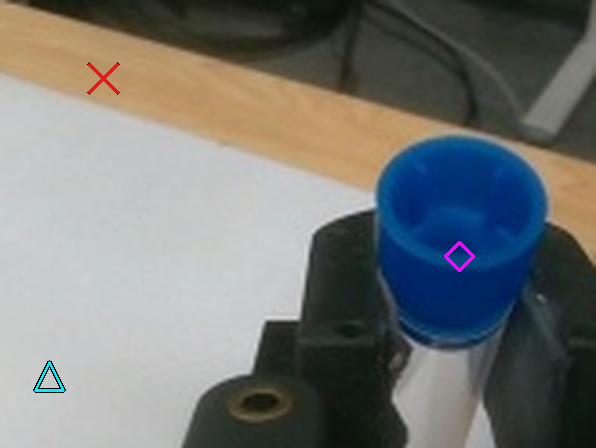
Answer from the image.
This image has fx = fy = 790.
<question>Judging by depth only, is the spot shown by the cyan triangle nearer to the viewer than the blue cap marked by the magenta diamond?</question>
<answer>no</answer>
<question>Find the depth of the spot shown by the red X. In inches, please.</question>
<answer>20.2 inches</answer>
